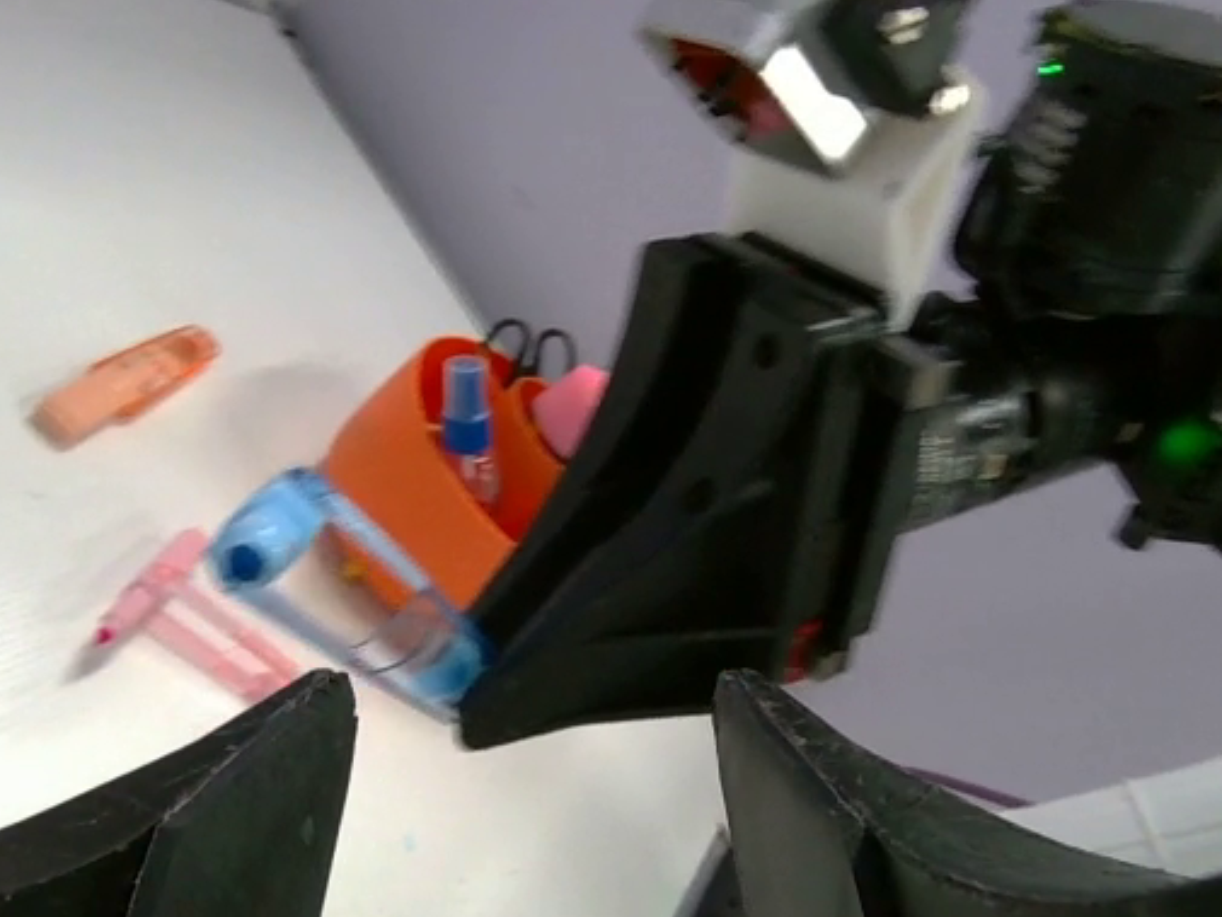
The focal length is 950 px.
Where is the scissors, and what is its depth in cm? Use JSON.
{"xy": [521, 359], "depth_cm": 52.2}
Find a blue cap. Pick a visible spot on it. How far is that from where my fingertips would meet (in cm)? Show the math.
Where the fingertips would meet: at (531, 688), depth ≈ 14.9 cm
Blue cap: at (468, 414), depth ≈ 41.8 cm
Ahead = object depth − fingertip depth = 41.8 − 14.9 = 26.9 cm
Right of the fingertips ≈ -3.8 cm
Down from the fingertips ≈ -9.1 cm
Distance = √(ahead² + right² + down²) = √(26.9² + (-3.8)² + (-9.1)²) = 28.7 cm
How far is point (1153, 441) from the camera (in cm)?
25.4
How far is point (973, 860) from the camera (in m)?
0.07
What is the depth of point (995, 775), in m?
0.74
